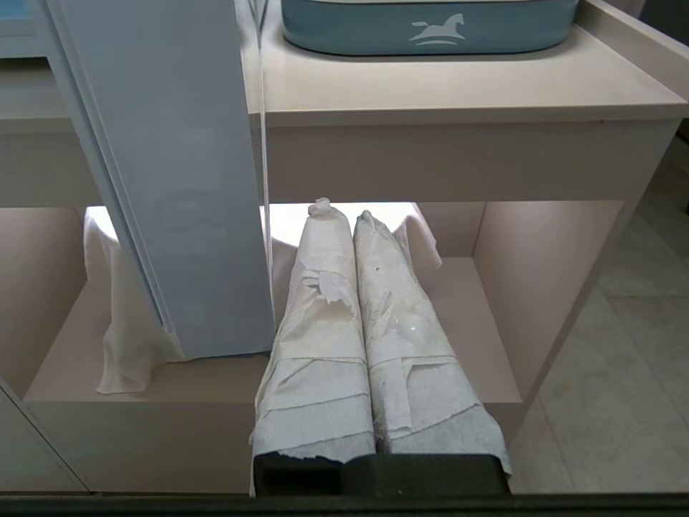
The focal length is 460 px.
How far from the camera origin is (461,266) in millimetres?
990

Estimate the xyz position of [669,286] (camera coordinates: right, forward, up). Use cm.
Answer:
(101.2, 151.4, -8.9)

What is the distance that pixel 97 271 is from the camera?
763mm

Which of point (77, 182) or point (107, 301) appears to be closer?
point (77, 182)

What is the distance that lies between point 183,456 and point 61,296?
1.263 ft

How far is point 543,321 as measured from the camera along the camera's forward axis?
2.241 feet

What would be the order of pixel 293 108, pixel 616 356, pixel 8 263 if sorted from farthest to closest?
pixel 616 356
pixel 8 263
pixel 293 108

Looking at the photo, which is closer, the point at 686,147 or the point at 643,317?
the point at 643,317

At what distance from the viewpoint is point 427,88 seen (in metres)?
0.44

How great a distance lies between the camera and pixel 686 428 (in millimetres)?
1197

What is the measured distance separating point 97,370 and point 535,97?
77.5 cm

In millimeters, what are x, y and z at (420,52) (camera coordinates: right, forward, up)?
(80, 501, 220)

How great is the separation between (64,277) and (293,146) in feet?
2.18

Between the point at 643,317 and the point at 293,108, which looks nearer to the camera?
the point at 293,108

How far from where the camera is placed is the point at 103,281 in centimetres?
77.6

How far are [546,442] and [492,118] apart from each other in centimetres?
98.3

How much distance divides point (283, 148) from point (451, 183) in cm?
17.1

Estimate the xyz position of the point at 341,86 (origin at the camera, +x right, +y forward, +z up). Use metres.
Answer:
(-0.004, 0.442, 0.164)

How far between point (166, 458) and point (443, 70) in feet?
2.73

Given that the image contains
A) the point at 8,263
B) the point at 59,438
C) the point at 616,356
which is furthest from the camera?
the point at 616,356

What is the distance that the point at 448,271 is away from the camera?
98.0 cm

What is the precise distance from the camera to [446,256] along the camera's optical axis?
1.01 m

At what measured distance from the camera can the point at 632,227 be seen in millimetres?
1690
